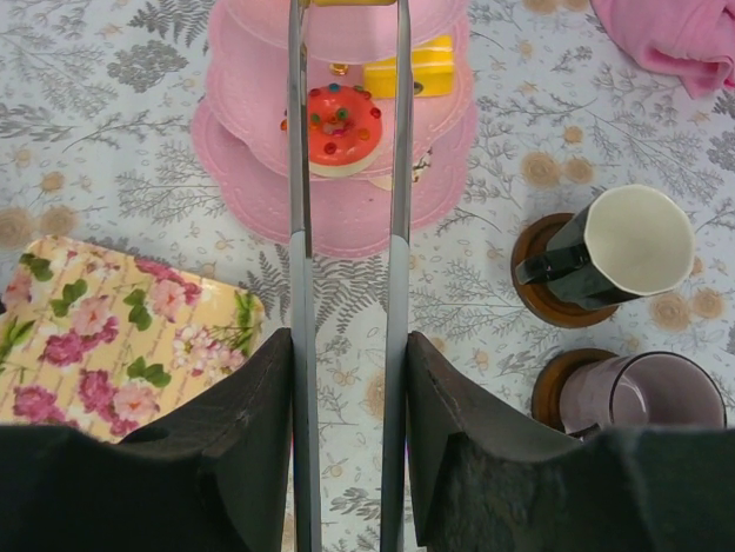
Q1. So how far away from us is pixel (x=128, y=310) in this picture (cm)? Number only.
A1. 42.8

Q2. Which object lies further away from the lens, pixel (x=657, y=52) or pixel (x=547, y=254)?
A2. pixel (x=657, y=52)

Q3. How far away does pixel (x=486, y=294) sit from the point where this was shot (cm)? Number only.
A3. 47.1

